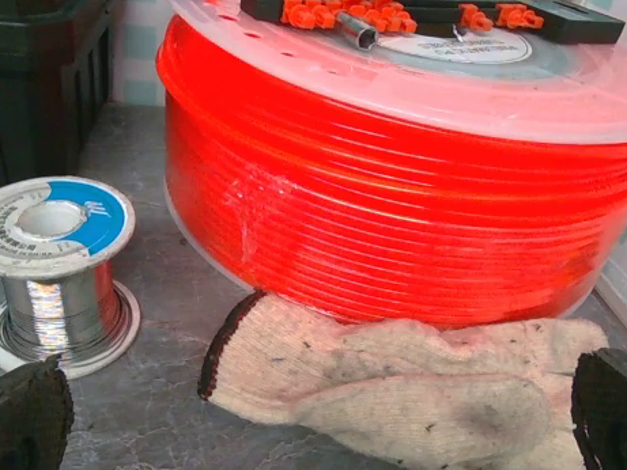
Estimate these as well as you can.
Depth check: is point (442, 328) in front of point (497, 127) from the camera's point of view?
no
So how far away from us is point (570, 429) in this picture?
approx. 224 millimeters
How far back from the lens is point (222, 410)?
approx. 222 millimeters
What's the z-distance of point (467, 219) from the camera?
approx. 224 millimeters
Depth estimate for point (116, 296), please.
approx. 242 millimeters
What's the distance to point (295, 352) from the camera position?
approx. 237 millimeters
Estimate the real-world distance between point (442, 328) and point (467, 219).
approx. 63 millimeters
